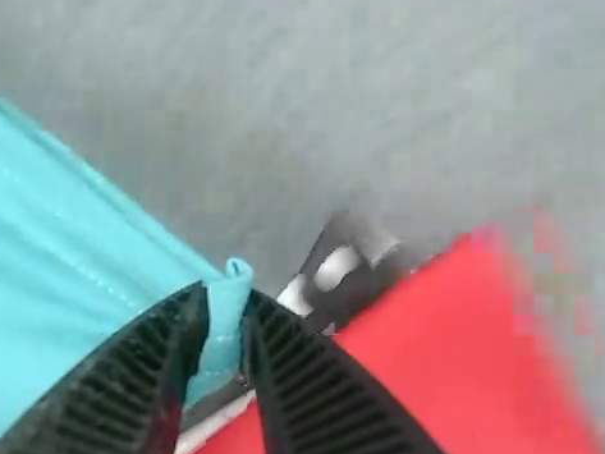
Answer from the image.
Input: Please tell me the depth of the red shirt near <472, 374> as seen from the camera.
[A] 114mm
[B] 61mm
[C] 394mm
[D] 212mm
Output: [D]
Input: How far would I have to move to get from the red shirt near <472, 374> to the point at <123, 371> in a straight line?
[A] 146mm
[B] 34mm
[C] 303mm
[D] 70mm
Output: [A]
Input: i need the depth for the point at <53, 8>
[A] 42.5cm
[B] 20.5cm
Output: [B]
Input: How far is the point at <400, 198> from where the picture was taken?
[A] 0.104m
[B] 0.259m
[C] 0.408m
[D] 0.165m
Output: [B]
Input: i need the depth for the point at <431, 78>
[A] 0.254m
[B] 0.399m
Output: [A]
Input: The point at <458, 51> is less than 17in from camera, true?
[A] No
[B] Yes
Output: [B]
